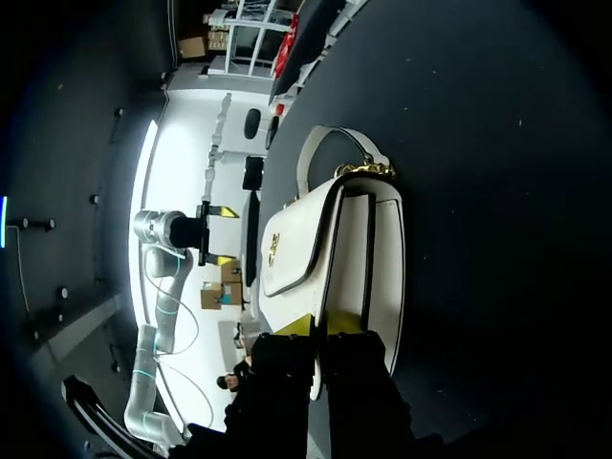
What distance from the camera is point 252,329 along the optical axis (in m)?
2.545

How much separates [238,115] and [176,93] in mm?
1355

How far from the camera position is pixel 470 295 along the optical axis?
0.237 feet

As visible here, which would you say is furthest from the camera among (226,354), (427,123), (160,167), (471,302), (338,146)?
(226,354)

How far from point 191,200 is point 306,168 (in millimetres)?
2946

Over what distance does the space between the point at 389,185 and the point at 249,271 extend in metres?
1.402

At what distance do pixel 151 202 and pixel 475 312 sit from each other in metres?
3.485

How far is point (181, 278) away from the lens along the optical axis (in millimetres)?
551

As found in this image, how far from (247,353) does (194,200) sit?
230.8 centimetres

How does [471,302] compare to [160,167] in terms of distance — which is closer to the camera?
[471,302]

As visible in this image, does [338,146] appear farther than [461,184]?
Yes

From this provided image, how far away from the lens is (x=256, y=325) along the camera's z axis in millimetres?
2617

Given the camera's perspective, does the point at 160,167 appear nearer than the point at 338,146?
No

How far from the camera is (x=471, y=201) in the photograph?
2.97 inches

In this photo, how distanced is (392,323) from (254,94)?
374.5cm

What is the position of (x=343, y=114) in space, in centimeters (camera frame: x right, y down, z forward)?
(3.0, -13.8, 19.6)

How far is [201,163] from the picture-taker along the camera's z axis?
2.564 metres

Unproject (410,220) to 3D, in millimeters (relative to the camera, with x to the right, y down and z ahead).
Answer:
(56, -10, 112)

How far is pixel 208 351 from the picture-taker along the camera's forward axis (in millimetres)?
2571

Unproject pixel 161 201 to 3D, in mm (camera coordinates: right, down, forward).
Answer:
(-2366, -544, 2358)

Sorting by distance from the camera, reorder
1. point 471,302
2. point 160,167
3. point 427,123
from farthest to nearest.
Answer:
point 160,167
point 427,123
point 471,302

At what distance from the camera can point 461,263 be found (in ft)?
0.263

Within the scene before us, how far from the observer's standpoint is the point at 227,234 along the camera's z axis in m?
2.799
